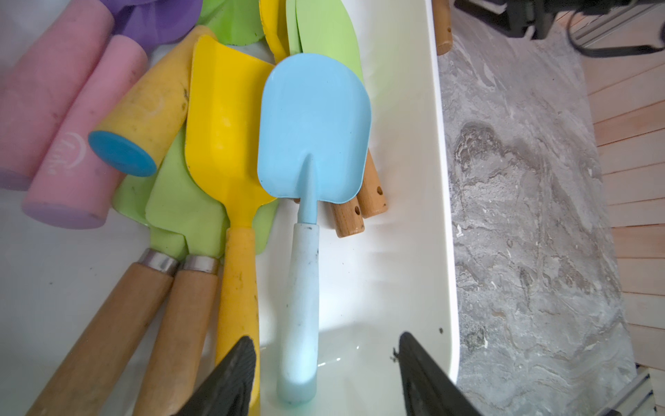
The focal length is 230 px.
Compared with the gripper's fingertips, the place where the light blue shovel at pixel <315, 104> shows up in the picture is higher.
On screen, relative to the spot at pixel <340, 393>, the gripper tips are higher.
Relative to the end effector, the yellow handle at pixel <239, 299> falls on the left.
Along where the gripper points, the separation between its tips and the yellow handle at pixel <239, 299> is 3 centimeters.
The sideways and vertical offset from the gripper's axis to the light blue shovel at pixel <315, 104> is 1 centimeter left and 8 centimeters up.
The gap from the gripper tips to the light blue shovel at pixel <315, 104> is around 12 centimeters.
